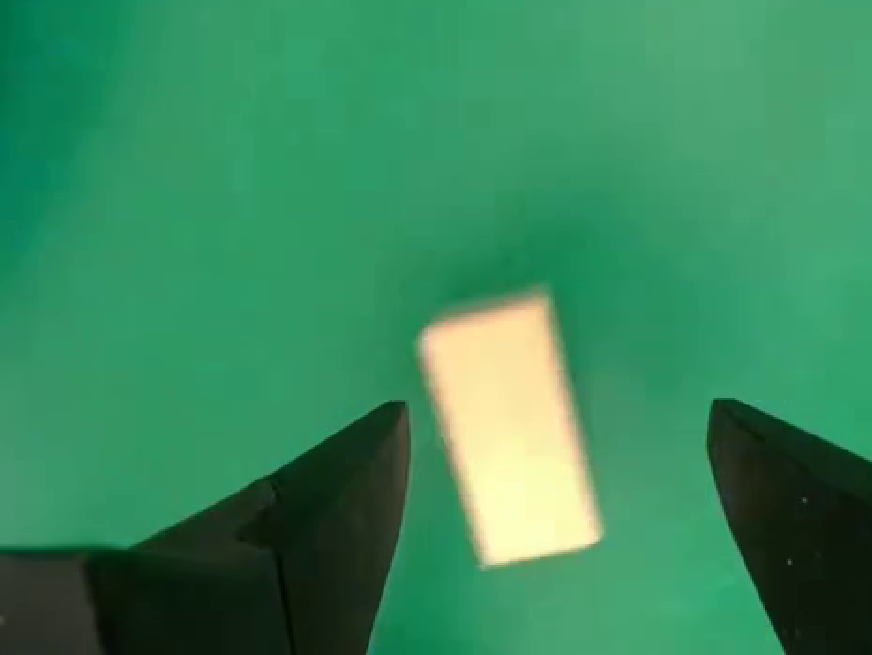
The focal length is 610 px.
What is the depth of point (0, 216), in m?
0.17
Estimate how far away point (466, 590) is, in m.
0.18
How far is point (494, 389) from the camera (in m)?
0.14
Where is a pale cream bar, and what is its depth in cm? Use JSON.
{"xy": [511, 430], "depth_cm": 14.3}
